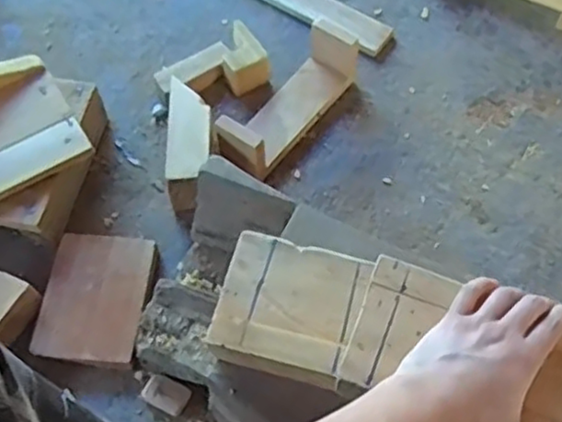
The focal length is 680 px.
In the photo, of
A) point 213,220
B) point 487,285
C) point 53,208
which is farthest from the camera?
point 53,208

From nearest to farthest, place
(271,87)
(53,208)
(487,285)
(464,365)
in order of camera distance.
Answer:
(464,365) → (487,285) → (53,208) → (271,87)

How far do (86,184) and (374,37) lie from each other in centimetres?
43.2

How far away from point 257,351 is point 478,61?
1.981 feet

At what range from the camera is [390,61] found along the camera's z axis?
0.942 metres

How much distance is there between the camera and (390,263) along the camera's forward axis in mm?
515

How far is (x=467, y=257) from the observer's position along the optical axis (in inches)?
31.14

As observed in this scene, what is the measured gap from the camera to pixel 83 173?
84.6 cm

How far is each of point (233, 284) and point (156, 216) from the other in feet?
0.999

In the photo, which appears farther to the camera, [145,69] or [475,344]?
[145,69]

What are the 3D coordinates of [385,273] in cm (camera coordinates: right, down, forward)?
(7.9, 4.7, 51.1)

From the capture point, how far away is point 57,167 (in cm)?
76.5

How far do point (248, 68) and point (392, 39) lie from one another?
0.711 feet

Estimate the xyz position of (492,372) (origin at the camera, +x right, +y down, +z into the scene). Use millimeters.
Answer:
(136, 104, 433)

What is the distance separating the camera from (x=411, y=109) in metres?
0.903

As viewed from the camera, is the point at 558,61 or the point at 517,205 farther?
the point at 558,61

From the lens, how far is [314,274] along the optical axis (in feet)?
1.820

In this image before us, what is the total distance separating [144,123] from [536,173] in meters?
0.498

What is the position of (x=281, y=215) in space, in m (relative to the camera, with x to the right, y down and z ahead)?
(0.001, 0.004, 0.650)

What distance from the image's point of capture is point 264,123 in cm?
86.4

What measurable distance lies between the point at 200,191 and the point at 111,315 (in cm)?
17.5

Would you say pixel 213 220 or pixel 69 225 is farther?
pixel 69 225

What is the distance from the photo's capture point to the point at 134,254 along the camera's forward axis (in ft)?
2.530
